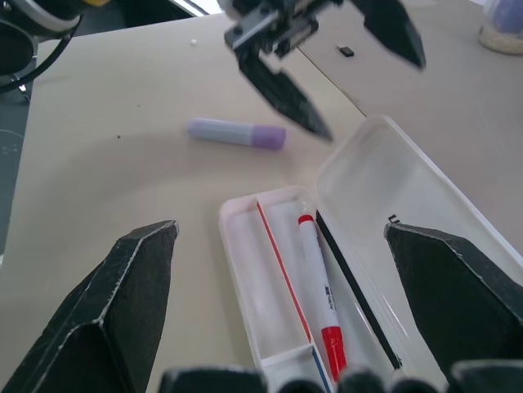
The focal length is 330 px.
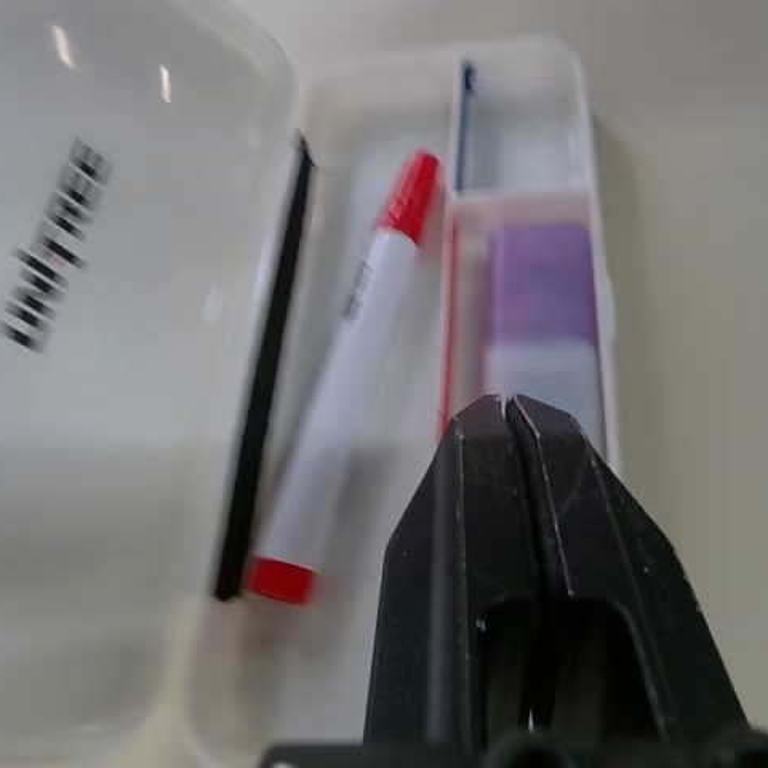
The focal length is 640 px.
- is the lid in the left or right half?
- left
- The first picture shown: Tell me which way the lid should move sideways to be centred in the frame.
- left
